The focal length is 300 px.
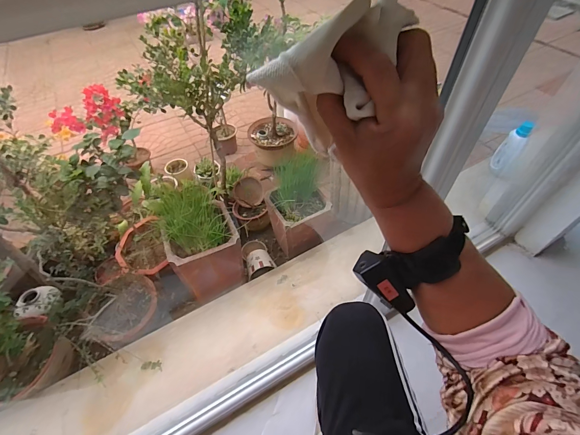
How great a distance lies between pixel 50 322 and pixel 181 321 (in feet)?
1.261

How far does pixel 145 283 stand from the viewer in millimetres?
1201

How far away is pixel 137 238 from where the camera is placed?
1.331 metres

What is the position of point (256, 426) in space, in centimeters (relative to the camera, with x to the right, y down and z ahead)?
(-9.1, 57.0, 82.4)

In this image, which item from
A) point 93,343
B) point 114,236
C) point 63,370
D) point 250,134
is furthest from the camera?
point 250,134

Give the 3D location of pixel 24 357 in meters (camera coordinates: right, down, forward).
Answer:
(-0.905, 0.476, 1.027)

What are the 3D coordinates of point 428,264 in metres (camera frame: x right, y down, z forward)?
(0.130, 0.045, 0.284)

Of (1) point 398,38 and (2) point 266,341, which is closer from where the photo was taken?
(1) point 398,38

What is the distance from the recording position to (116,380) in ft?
3.021

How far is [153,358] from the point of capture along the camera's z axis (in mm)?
1011

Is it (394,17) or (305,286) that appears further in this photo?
(305,286)

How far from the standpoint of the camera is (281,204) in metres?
1.201

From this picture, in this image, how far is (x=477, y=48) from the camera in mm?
322

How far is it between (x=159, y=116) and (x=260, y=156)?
0.917 metres

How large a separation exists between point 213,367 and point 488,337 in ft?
3.103

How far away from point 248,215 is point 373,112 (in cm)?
127.6

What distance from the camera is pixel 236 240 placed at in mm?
1059

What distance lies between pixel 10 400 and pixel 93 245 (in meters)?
0.583

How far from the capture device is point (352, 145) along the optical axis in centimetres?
24.1

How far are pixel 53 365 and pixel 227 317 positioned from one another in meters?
0.597

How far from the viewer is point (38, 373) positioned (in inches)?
38.36

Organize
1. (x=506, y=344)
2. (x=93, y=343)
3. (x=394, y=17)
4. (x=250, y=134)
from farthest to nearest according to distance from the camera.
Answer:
(x=250, y=134) > (x=93, y=343) > (x=506, y=344) > (x=394, y=17)

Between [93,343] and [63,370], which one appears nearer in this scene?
[93,343]
